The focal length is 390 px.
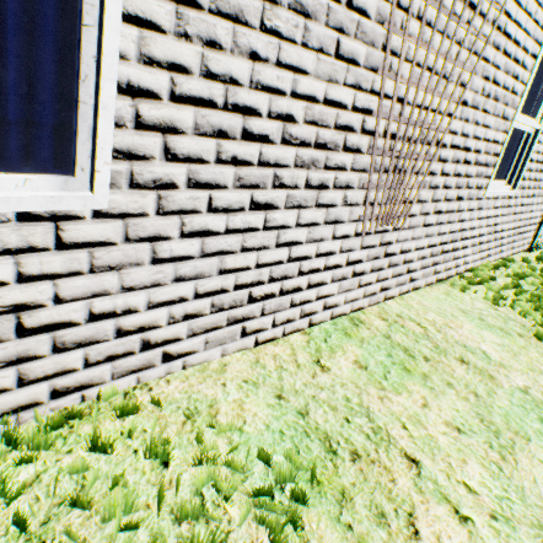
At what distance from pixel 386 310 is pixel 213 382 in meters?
1.88

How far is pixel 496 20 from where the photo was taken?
9.07ft

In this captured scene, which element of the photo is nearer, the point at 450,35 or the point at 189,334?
the point at 189,334

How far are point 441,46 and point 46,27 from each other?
2300 mm

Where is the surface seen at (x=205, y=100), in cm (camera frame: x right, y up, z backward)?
(-27, 71, -156)

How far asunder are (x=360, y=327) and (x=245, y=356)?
105 centimetres

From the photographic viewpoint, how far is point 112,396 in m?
1.90

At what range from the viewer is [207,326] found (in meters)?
2.17

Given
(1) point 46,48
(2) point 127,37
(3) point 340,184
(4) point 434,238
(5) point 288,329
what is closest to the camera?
(2) point 127,37

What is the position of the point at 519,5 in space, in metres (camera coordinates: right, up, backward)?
(1.98, 2.13, -2.95)

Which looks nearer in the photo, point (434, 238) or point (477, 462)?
point (477, 462)

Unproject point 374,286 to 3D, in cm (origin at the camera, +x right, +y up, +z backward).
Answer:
(86, -11, -333)

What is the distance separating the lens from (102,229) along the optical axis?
5.01ft

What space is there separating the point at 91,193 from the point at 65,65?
554mm

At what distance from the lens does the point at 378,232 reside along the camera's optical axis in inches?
118

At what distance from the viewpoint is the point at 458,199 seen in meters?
3.76

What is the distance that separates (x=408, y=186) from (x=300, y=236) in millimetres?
1118

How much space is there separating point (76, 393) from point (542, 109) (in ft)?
17.5

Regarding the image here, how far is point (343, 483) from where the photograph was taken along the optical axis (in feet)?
5.47

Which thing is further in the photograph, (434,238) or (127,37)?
(434,238)

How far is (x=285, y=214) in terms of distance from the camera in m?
2.19

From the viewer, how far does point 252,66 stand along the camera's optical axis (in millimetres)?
1633

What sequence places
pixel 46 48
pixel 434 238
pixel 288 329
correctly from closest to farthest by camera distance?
pixel 46 48
pixel 288 329
pixel 434 238
